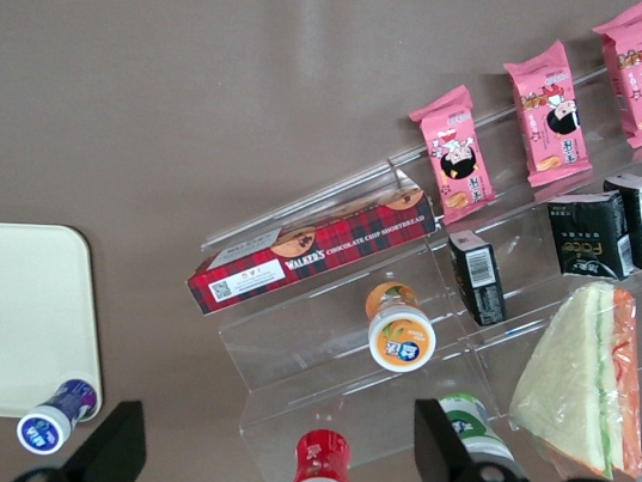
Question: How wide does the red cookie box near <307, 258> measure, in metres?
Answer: 0.047 m.

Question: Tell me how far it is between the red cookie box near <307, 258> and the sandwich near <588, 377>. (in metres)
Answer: 0.242 m.

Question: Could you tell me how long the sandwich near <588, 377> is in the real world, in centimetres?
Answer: 12.8 cm.

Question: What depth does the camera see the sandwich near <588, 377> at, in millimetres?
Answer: 330 mm.

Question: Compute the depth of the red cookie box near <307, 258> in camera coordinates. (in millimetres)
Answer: 431 mm.

